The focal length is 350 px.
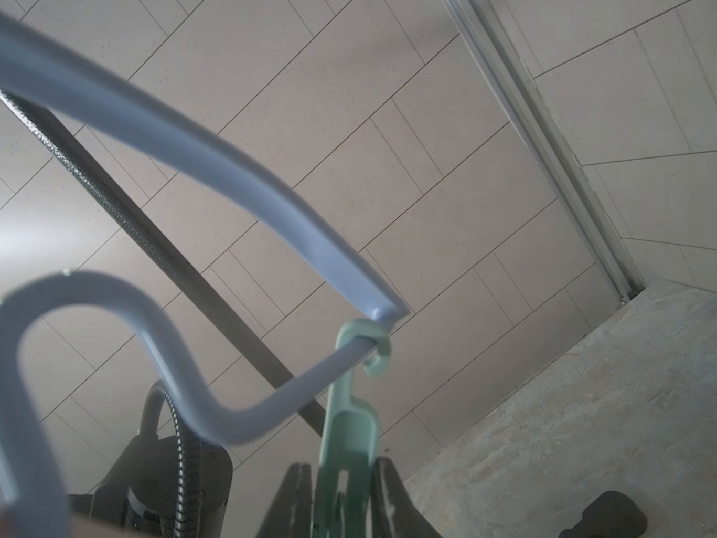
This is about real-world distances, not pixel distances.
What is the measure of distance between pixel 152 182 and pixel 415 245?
0.397 m

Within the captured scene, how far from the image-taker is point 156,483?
0.213m

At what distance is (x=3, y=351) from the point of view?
0.059 metres

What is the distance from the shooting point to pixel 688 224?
16.94 inches

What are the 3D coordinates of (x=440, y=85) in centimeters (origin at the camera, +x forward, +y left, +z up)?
(50.3, -11.2, 23.8)

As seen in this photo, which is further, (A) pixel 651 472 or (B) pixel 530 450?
(B) pixel 530 450

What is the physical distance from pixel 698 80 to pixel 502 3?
22.5cm

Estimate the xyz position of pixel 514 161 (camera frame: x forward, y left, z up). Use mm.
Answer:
(530, -226, 145)

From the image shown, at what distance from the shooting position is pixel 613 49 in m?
0.369

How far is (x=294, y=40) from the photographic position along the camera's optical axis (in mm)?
479

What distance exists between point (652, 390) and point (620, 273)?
189 millimetres

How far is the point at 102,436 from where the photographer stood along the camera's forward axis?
559 mm

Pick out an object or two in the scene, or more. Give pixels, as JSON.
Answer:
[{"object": "mint clip", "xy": [348, 430]}]

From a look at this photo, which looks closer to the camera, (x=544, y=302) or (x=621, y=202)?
(x=621, y=202)

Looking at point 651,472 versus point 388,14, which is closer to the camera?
point 651,472

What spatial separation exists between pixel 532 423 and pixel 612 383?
0.109 m

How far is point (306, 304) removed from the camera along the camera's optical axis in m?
0.554

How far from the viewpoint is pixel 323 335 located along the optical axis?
0.567m
